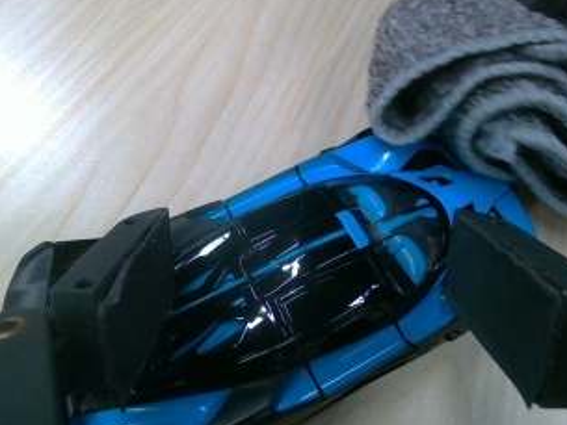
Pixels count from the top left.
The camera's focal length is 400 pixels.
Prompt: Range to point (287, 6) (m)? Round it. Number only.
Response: 0.20

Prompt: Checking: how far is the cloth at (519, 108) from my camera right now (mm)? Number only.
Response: 113

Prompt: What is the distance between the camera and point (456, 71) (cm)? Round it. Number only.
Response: 11

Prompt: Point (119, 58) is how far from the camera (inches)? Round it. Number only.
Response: 7

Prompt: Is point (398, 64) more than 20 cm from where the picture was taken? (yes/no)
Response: no

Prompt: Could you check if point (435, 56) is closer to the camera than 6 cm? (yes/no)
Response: no

